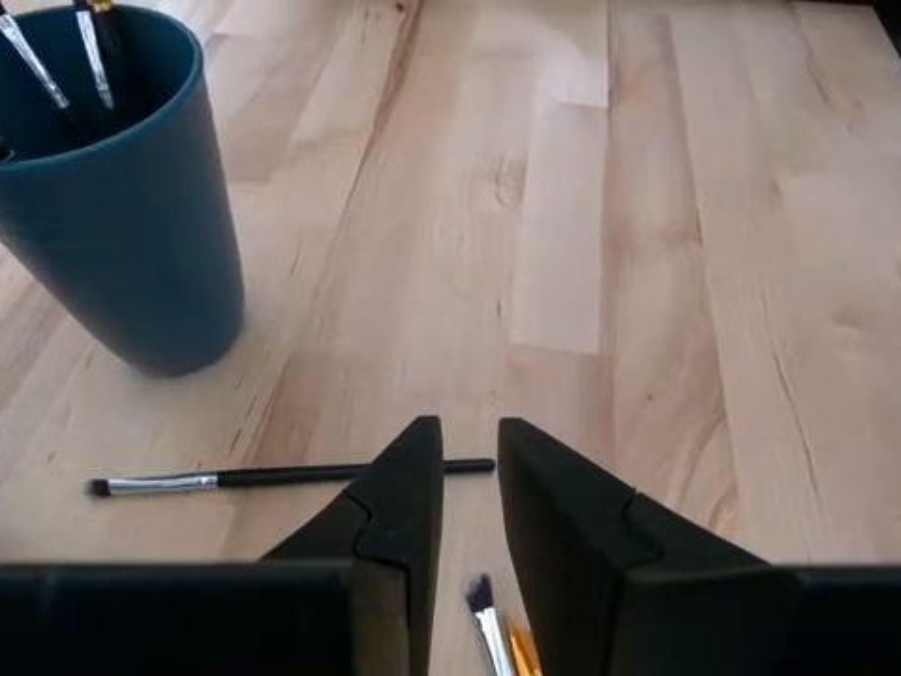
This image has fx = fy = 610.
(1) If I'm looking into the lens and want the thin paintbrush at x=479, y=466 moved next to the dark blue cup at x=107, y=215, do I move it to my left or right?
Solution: right
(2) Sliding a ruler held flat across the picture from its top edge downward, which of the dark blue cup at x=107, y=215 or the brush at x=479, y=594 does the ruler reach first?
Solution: the dark blue cup
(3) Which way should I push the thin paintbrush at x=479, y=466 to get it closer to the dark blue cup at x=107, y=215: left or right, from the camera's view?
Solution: left
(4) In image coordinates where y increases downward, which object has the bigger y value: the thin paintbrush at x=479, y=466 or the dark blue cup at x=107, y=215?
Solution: the thin paintbrush
